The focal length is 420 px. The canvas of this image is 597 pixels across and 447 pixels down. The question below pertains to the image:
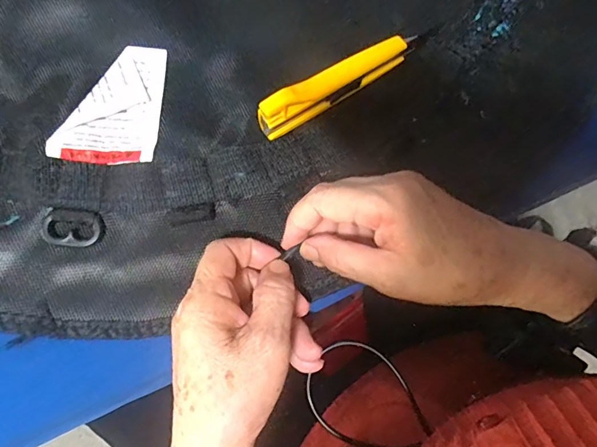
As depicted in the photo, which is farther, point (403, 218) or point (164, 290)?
point (164, 290)

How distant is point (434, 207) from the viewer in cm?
24.2

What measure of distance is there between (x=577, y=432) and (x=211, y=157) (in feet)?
0.89

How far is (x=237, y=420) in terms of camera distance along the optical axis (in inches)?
8.73

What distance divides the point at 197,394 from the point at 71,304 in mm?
132

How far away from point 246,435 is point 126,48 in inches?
11.22

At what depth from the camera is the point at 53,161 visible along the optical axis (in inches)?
12.13

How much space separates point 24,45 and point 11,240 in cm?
14.9

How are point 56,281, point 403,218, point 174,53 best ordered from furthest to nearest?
point 174,53, point 56,281, point 403,218

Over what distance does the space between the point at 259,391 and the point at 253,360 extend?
16 mm

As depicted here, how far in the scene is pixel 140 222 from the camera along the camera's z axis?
30.6 cm

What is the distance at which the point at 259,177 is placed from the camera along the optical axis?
0.32 m

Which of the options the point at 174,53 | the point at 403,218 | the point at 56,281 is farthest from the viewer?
the point at 174,53

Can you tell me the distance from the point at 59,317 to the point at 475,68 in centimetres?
36.9

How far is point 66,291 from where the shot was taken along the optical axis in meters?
0.30

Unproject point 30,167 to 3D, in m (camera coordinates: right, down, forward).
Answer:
(-0.193, -0.040, 0.306)

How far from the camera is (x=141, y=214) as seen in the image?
1.006 feet

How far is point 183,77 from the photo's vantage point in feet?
1.07

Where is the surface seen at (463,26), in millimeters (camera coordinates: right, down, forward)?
(135, -162, 348)

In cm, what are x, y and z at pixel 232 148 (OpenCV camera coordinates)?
(-5.0, -5.6, 31.9)

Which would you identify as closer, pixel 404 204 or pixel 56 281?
pixel 404 204

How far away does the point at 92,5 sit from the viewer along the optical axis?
1.059ft
